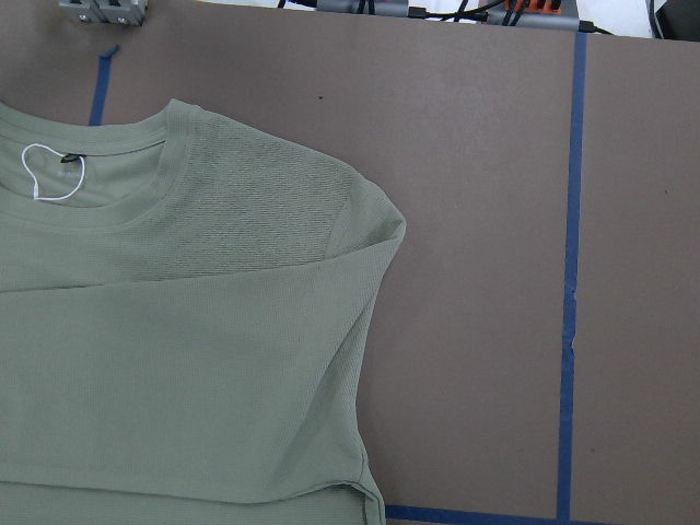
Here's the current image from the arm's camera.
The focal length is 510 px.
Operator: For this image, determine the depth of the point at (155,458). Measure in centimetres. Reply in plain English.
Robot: 37.7 cm.
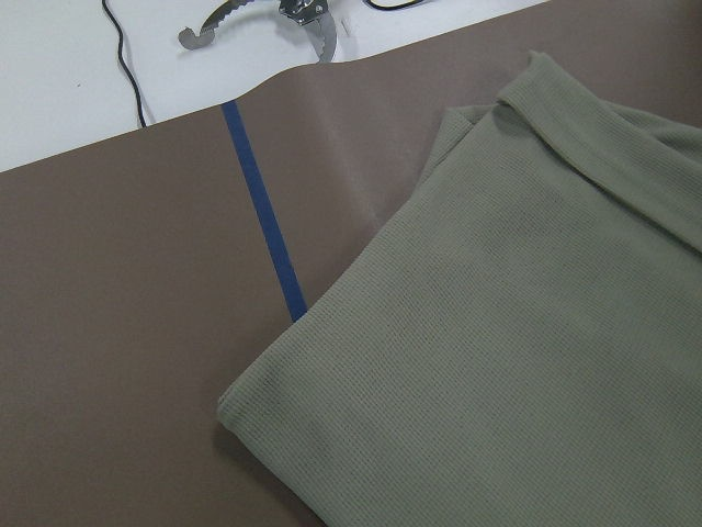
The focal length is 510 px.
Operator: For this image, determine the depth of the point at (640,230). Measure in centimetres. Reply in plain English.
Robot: 29.7 cm.
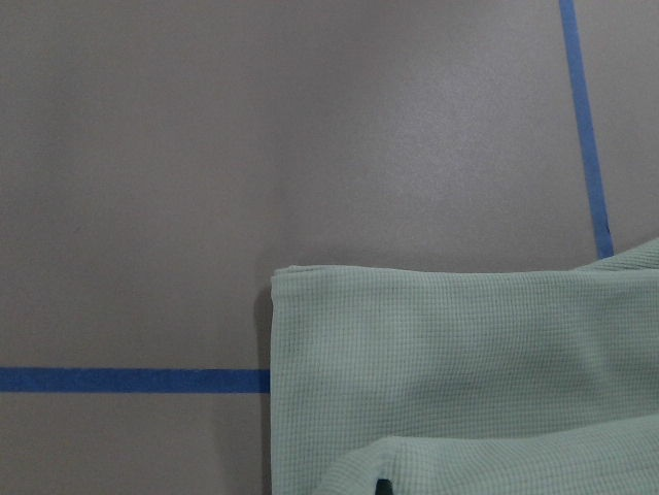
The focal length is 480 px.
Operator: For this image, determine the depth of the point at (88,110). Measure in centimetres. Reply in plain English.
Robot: 23.0 cm.
